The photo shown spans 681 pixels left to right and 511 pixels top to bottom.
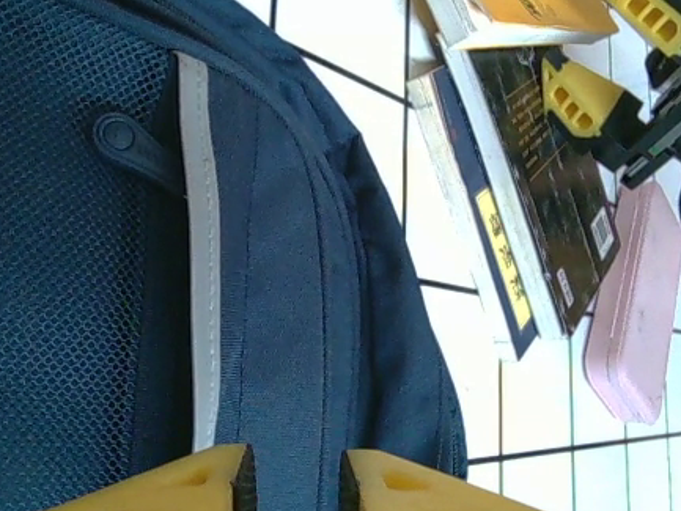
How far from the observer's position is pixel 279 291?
0.196 meters

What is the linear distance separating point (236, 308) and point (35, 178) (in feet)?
0.208

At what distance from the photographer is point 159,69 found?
169 millimetres

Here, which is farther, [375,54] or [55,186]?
[375,54]

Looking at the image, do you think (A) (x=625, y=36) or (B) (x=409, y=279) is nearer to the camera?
(B) (x=409, y=279)

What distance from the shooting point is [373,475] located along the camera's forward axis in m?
0.081

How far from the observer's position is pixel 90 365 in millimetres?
147

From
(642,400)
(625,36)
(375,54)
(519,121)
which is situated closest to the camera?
(375,54)

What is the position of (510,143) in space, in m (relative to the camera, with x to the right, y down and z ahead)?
(0.104, -0.069, 0.392)

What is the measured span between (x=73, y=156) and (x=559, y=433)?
0.402 meters

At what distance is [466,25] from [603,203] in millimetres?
228

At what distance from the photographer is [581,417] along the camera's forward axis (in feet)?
1.568

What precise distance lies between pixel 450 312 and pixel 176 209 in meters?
0.234

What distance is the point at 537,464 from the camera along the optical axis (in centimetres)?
42.5

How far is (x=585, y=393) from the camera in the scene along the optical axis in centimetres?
48.9

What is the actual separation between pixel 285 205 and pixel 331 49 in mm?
143

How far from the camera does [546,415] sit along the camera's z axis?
1.444 feet

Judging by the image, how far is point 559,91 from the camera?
0.426m

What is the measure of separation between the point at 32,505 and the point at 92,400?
0.086 feet

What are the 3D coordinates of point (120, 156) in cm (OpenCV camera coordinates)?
(-5.7, -2.6, 15.7)

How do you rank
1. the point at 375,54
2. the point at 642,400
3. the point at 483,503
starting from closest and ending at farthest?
the point at 483,503
the point at 375,54
the point at 642,400

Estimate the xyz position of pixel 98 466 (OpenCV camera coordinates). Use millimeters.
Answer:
(-59, 51, 146)

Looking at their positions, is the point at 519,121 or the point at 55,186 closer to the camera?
the point at 55,186
